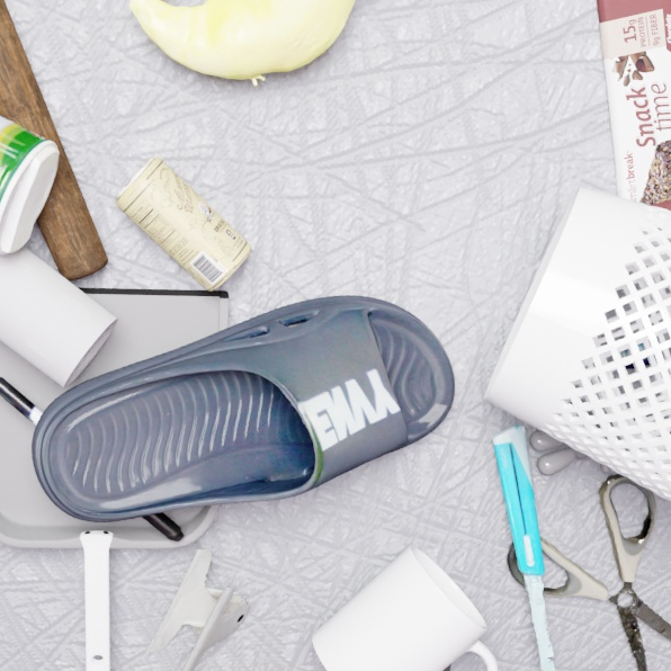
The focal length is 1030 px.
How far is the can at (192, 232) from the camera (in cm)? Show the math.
Endpoints: (133, 177), (234, 273)
Physical size ≈ 8.4 cm
Size in pixels = √((234 − 133)² + (273 − 177)²) = 139 px
Distance from the camera = focal length × physical size / size in pixels = 1030 × 8.4 / 139 = 62.2 cm
